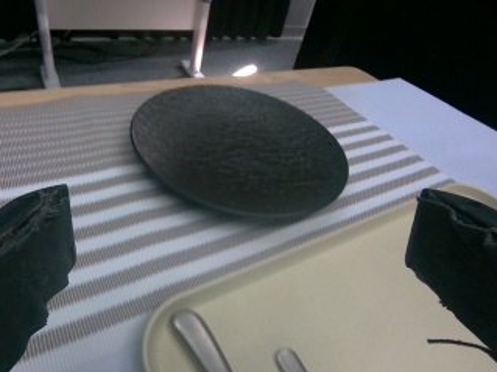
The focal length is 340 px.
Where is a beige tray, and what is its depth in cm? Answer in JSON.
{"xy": [334, 301], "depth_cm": 23.1}
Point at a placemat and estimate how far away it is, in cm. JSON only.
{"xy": [159, 245], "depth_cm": 24.4}
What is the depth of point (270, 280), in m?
0.233
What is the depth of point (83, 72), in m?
1.758
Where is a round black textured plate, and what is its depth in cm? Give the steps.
Position in the image: (242, 153)
Endpoints: (134, 116), (344, 186)
Size in the image = sqrt((344 - 134)^2 + (186 - 116)^2) = 221 px
Physical size: about 20.2 cm
Distance = focal length * physical size / size in the image = 340 * 20.2 / 221 = 31.1 cm
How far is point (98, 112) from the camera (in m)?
0.356
